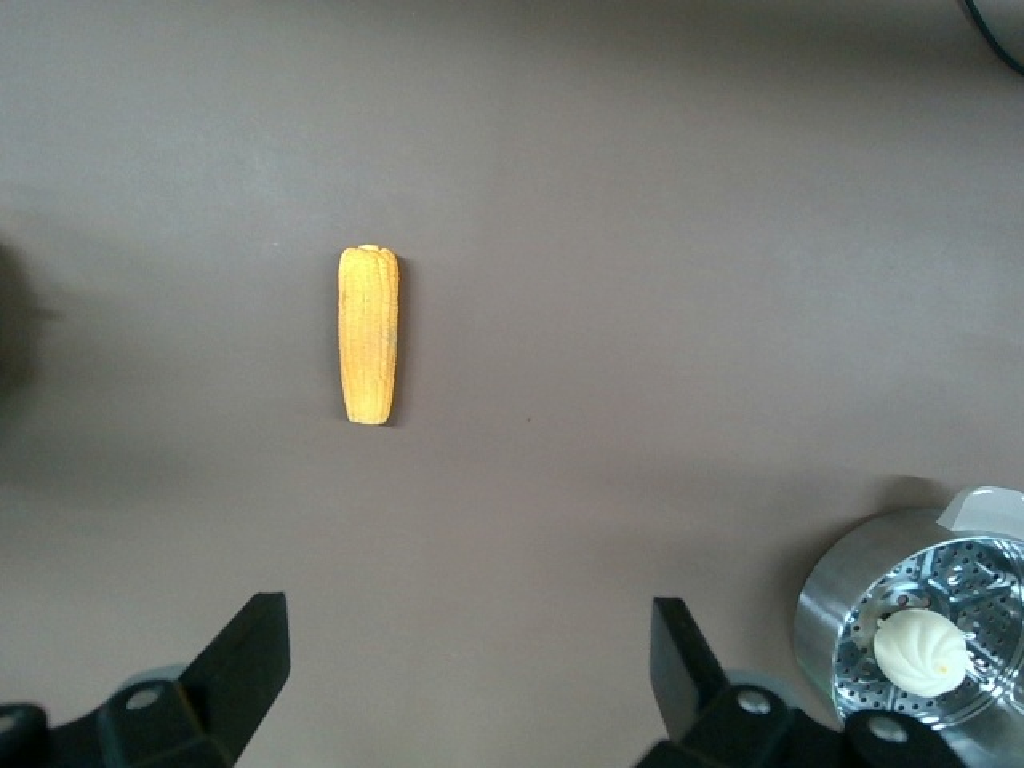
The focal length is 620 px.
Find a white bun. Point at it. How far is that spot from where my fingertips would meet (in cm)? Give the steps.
Where the fingertips would meet: at (475, 611), depth ≈ 16.4 cm
White bun: at (924, 645), depth ≈ 56.9 cm
Forward = object depth - fingertip depth = 56.9 - 16.4 = 40.5 cm
Right of the fingertips ≈ 38.9 cm
Down from the fingertips ≈ 18.1 cm
Straight-line distance = √(forward² + right² + down²) = √(40.5² + 38.9² + 18.1²) = 59.0 cm
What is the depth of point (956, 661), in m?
0.56
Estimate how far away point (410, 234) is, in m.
0.56
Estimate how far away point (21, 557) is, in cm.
59.6
